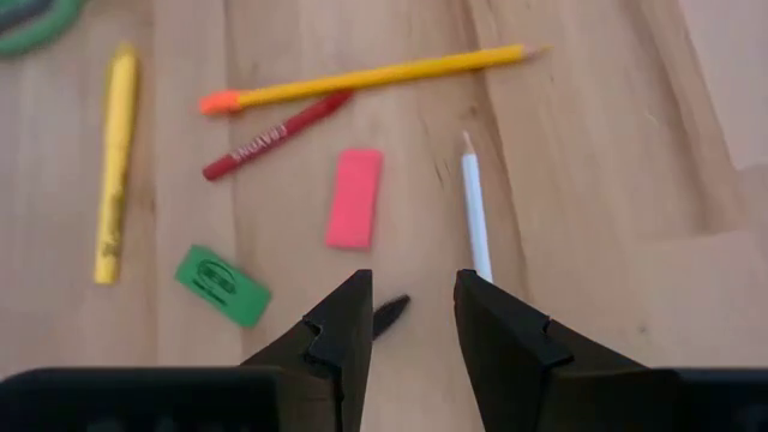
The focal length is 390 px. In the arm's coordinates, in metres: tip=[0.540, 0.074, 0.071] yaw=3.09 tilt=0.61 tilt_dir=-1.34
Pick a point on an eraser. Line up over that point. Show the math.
Eraser: at (351, 226)
Spot straight below the gripper: (434, 294)
Offset right in the picture ≈ -0.038 m
Offset up in the picture ≈ 0.032 m
Picture right, in the arm's axes = (cos(yaw), sin(yaw)) = (cos(3.09), sin(3.09)) = (-0.999, 0.052)
Picture up, in the arm's axes = (-sin(yaw), cos(yaw)) = (-0.052, -0.999)
Move = offset right * picture right + offset up * picture up = -0.038 * (-0.999, 0.052) + 0.032 * (-0.052, -0.999) = (0.036, -0.034) m
New position = tip + move = (0.540, 0.074) + (0.036, -0.034) = (0.576, 0.040) m
Distance to move = sqrt(0.036^2 + (-0.034)^2) = 0.050 m
Already lined up (within 0.02 m)? 0.050 >= 0.02, so no
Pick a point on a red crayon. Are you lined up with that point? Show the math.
Red crayon: at (324, 108)
Spot straight below the gripper: (434, 294)
Offset right in the picture ≈ -0.053 m
Offset up in the picture ≈ 0.094 m
Picture right, in the arm's axes = (cos(yaw), sin(yaw)) = (cos(3.09), sin(3.09)) = (-0.999, 0.052)
Picture up, in the arm's axes = (-sin(yaw), cos(yaw)) = (-0.052, -0.999)
Move = offset right * picture right + offset up * picture up = -0.053 * (-0.999, 0.052) + 0.094 * (-0.052, -0.999) = (0.048, -0.097) m
New position = tip + move = (0.540, 0.074) + (0.048, -0.097) = (0.588, -0.023) m
Distance to move = sqrt(0.048^2 + (-0.097)^2) = 0.108 m
Lined up (within 0.02 m)? 0.108 >= 0.02, so no
